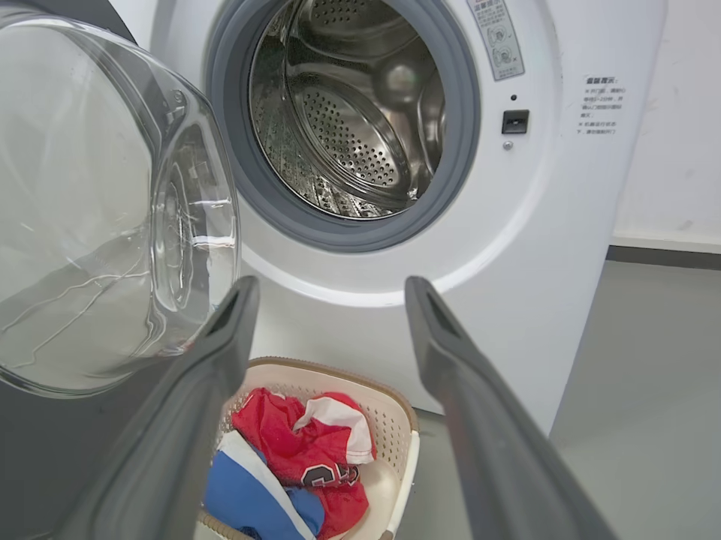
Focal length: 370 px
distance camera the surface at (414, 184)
825 millimeters

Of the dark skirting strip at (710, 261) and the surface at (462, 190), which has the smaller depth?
The surface at (462, 190)

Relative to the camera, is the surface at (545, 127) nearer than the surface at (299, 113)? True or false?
True

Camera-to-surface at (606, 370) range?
706 millimeters

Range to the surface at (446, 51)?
349 millimeters

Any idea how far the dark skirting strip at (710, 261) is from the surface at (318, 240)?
955 millimeters

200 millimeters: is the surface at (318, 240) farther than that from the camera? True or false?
True

